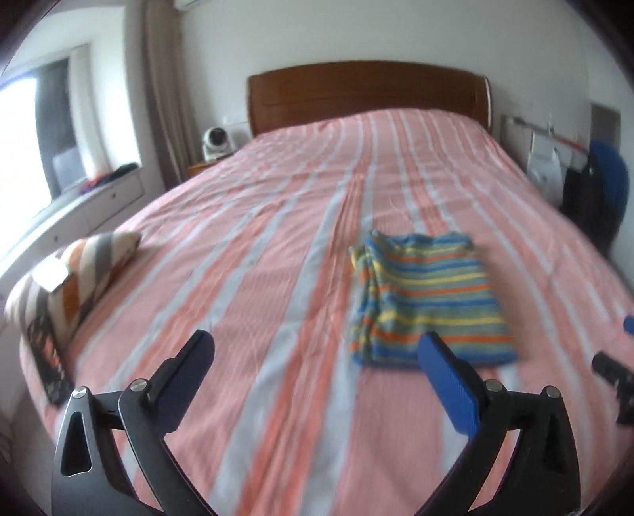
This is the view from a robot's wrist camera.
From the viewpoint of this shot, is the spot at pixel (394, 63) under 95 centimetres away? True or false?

false

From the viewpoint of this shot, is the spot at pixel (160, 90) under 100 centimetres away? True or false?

false

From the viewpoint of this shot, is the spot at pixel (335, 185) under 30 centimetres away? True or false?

false

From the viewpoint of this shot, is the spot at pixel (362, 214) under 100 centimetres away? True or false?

true

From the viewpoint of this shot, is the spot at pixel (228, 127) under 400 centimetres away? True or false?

true

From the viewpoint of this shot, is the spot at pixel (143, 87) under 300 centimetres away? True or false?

true

